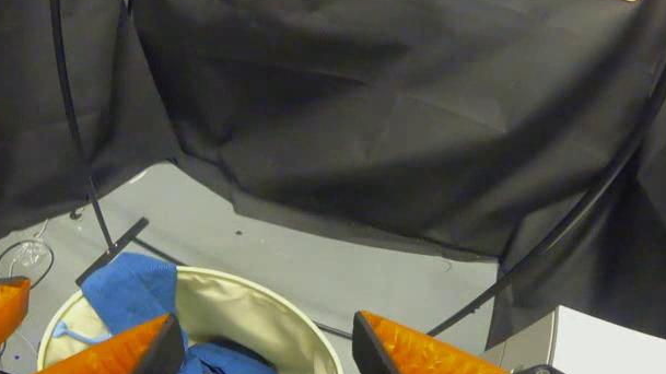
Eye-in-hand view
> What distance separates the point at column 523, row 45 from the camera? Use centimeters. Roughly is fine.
Roughly 78 centimeters from the viewpoint.
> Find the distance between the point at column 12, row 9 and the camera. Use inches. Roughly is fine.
That's 19 inches.
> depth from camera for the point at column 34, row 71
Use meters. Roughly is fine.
Around 0.63 meters.
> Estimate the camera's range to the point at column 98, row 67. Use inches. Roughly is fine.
Roughly 32 inches from the viewpoint.
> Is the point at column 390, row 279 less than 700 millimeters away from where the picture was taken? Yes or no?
no
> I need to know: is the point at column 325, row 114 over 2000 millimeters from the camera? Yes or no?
no
